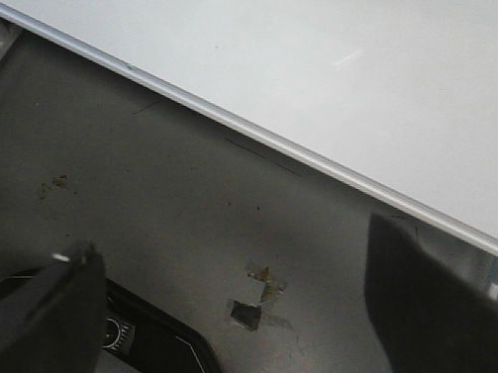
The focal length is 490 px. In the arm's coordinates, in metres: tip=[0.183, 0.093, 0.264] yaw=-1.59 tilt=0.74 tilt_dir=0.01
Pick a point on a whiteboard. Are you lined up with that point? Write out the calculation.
Whiteboard: pixel (311, 2)
Spot straight below the gripper: (254, 327)
Gap right in the image ≈ 0.056 m
Gap up in the image ≈ 0.226 m
Image right, in the arm's axes = (cos(yaw), sin(yaw)) = (cos(-1.59), sin(-1.59)) = (-0.019, -1.000)
Image up, in the arm's axes = (-sin(yaw), cos(yaw)) = (1.000, -0.019)
Move = gap right · image right + gap up · image up = 0.056 · (-0.019, -1.000) + 0.226 · (1.000, -0.019) = (0.225, -0.060) m
New position = tip + move = (0.183, 0.093) + (0.225, -0.060) = (0.408, 0.033) m
Distance to move = √(0.225² + (-0.060)²) = 0.233 m
Lined up (within 0.02 m)? 0.233 ≥ 0.02, so no
